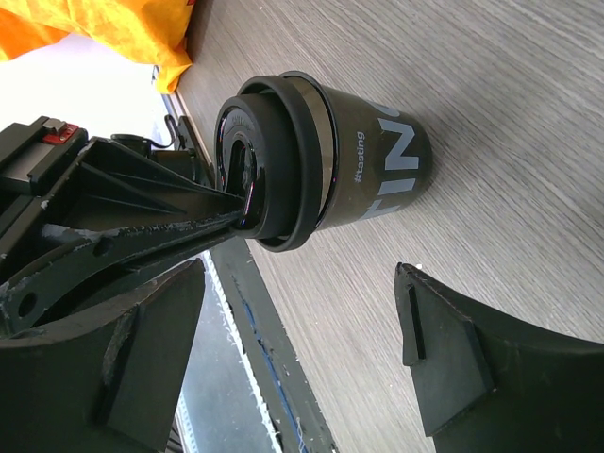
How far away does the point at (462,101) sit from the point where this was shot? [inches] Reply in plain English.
The camera is 8.3 inches from the point at (462,101).
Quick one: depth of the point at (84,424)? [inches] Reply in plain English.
Approximately 2.8 inches.
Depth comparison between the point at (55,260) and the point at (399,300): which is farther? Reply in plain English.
Probably the point at (399,300).
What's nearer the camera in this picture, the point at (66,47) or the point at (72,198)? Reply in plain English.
The point at (72,198) is the nearer one.
